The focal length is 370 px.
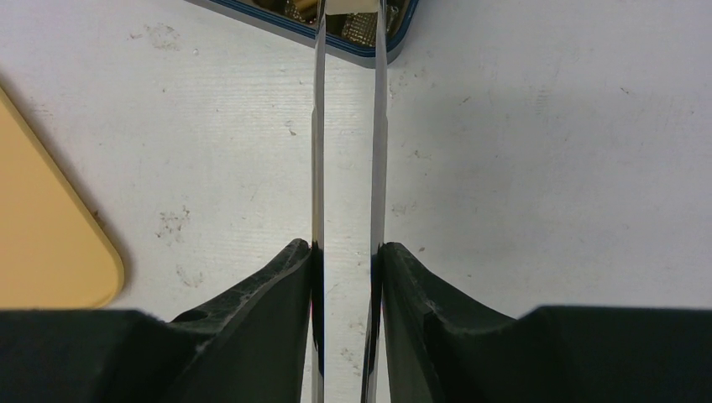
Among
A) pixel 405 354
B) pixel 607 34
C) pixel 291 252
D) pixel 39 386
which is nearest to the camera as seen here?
pixel 39 386

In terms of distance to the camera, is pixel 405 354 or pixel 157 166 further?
pixel 157 166

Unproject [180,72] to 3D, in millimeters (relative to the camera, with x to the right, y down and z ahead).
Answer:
(-129, -96, 270)

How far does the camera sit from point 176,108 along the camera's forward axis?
0.908 ft

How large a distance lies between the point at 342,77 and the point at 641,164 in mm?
221

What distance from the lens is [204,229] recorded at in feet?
0.973

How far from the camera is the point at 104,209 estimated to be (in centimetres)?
30.1

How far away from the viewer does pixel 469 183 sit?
10.60 inches

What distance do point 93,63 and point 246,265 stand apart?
0.194 m

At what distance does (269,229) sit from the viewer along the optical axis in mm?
292

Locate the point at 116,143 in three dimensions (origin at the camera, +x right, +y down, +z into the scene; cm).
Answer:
(-18.8, -4.6, 28.7)

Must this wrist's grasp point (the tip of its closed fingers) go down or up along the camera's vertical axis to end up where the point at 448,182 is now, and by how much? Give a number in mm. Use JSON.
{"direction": "up", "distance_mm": 32}

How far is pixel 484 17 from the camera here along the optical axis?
24.4 centimetres

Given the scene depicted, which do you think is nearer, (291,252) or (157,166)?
(291,252)

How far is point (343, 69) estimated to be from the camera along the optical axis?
260 mm

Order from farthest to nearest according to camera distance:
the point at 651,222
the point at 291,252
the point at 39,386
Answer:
the point at 651,222 > the point at 291,252 > the point at 39,386

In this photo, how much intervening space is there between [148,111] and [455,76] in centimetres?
23.2

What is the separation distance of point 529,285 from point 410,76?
18.3cm

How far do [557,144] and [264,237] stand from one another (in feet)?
0.755

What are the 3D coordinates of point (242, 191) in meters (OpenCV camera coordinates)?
(-0.087, -0.007, 0.286)

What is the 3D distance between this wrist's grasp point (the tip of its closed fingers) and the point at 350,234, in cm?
13.7

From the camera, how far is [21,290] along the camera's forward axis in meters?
0.323

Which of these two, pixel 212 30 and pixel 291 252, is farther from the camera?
pixel 212 30

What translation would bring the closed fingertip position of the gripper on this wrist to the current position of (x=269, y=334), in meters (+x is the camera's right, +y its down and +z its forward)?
(-0.014, 0.008, -0.077)

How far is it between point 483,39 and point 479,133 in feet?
0.208

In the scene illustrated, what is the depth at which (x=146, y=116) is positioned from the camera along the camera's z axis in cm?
28.0

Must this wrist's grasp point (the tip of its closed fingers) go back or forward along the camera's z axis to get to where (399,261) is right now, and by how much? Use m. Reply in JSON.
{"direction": "back", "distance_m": 0.037}
